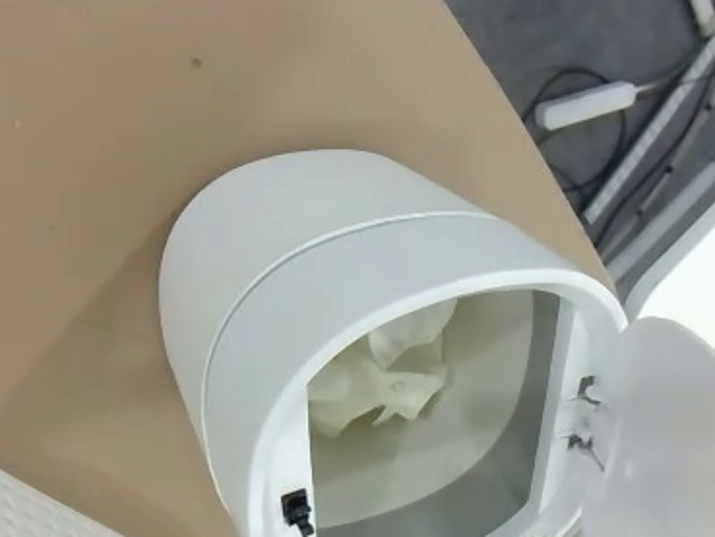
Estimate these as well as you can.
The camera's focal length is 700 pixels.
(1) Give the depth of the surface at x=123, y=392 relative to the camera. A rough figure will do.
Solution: 30 cm
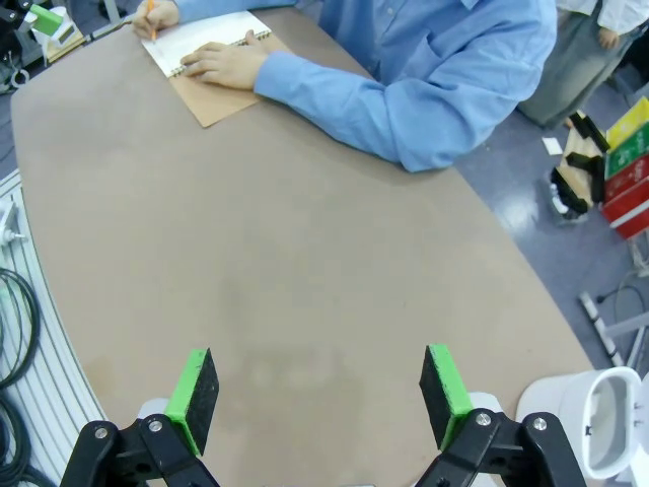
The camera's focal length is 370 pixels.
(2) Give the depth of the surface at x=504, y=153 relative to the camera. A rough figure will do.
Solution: 176 cm
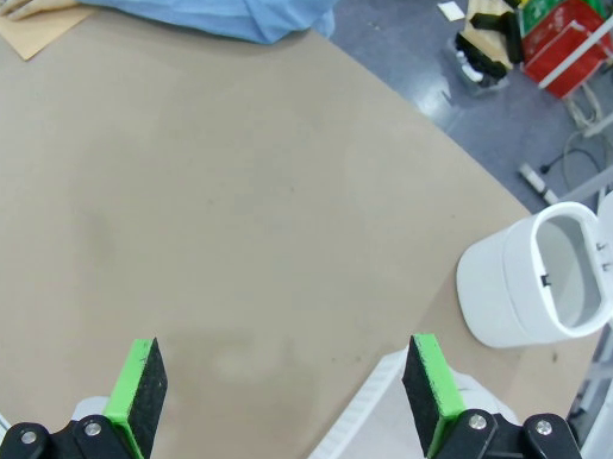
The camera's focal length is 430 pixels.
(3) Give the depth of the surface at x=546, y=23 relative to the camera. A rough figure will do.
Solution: 174 cm
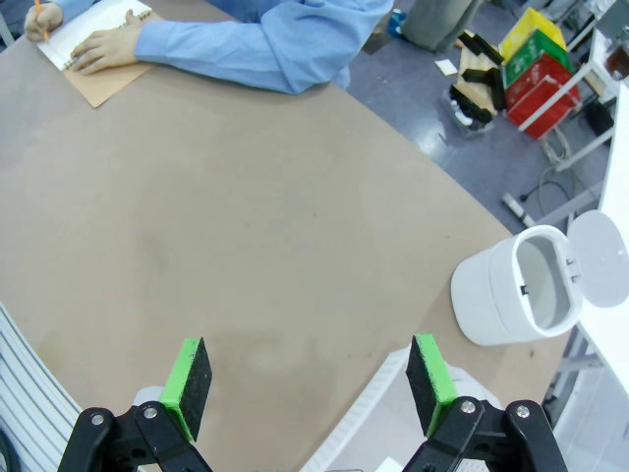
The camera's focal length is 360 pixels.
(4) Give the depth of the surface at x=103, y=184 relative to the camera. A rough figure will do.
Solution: 42 cm
